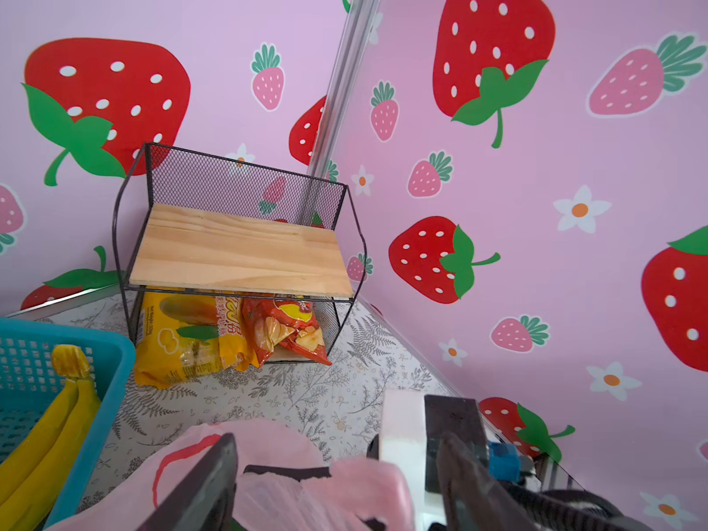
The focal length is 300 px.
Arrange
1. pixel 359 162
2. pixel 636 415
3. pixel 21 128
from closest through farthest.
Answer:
1. pixel 21 128
2. pixel 636 415
3. pixel 359 162

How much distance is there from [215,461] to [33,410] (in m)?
0.454

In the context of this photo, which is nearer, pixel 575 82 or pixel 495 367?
pixel 575 82

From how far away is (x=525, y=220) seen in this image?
49.2 cm

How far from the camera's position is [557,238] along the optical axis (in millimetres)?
471

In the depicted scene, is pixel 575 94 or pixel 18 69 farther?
pixel 575 94

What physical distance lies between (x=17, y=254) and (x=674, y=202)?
852 mm

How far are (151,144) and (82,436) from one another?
342mm

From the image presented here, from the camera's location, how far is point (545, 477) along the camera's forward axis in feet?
1.783

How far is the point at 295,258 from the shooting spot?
45.4 centimetres

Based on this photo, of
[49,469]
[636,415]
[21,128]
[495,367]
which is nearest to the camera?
[49,469]

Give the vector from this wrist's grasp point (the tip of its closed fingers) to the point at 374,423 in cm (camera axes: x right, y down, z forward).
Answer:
(3.8, 19.6, 40.3)

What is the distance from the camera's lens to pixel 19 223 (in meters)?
0.369

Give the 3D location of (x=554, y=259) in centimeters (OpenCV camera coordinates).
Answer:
(31.2, -0.7, 48.1)

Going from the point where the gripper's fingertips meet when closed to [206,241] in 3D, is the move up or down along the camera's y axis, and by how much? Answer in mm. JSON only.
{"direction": "up", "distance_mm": 85}

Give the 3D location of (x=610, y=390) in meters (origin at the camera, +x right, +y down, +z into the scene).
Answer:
(0.405, 0.185, 0.481)

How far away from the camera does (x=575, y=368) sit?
1.657ft

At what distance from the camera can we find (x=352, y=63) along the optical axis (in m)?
0.596

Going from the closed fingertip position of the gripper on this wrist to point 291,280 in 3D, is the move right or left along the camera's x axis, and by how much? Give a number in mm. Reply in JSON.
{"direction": "left", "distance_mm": 85}

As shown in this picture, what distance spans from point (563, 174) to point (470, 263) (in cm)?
19.1

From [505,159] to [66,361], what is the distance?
636 mm

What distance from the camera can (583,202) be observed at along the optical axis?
0.440 metres

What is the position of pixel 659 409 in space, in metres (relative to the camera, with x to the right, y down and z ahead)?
(0.447, 0.197, 0.449)

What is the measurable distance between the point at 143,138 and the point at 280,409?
1.412 ft

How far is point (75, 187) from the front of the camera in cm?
39.4

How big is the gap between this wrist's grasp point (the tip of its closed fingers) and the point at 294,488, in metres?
0.102

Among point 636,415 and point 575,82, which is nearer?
point 575,82
